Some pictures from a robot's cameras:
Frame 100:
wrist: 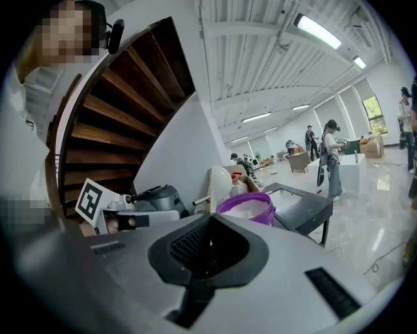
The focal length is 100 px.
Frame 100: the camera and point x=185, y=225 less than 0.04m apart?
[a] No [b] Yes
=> [a] No
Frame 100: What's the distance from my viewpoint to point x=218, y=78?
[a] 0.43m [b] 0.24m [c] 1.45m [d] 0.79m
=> [c] 1.45m
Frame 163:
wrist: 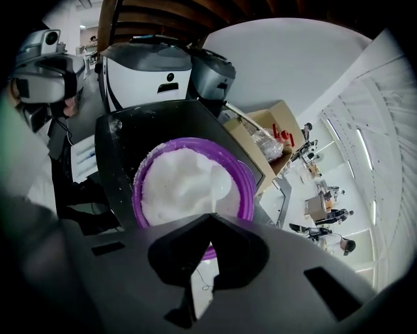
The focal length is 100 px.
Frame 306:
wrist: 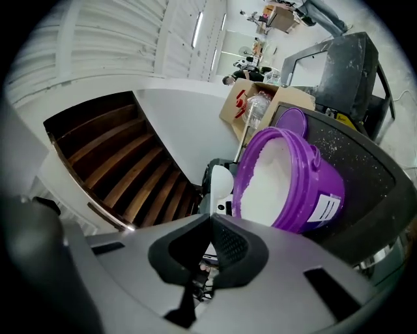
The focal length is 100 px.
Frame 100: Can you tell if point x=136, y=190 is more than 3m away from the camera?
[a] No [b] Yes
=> [a] No
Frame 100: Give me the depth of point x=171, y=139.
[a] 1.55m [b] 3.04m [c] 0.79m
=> [a] 1.55m
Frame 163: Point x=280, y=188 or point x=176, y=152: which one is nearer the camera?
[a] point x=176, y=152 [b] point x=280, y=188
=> [a] point x=176, y=152
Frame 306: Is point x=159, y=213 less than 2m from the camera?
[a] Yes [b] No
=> [a] Yes
